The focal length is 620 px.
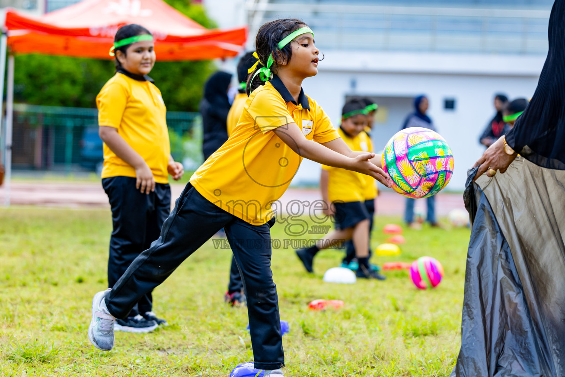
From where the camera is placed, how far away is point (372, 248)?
28.1 feet

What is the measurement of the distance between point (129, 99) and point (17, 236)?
458cm

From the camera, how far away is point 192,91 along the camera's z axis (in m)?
24.6

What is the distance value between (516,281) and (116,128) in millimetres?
2525

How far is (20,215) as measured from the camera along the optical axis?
33.0ft

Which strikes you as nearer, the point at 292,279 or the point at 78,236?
the point at 292,279

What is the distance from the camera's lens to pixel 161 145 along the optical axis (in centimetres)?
415

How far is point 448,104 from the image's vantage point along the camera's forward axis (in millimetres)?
20977

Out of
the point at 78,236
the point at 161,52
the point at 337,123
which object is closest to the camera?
the point at 78,236

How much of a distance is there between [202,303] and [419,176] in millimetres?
2494

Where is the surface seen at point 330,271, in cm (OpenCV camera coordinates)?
(47, 81, 608)

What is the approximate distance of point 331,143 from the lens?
3343mm

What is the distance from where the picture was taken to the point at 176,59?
10641 millimetres

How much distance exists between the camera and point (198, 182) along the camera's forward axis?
3070mm

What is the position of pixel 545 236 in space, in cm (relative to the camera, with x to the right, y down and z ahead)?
(123, 23, 291)

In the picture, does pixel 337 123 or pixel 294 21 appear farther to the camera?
pixel 337 123

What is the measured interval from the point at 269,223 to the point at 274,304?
43 centimetres

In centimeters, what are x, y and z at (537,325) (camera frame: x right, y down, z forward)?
(115, 62, 280)

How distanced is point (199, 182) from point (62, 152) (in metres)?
20.2

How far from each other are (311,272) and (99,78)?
67.8 ft

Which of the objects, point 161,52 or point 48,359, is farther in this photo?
point 161,52

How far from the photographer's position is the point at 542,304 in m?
2.85

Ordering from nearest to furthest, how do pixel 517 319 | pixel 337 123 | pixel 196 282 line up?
pixel 517 319, pixel 196 282, pixel 337 123
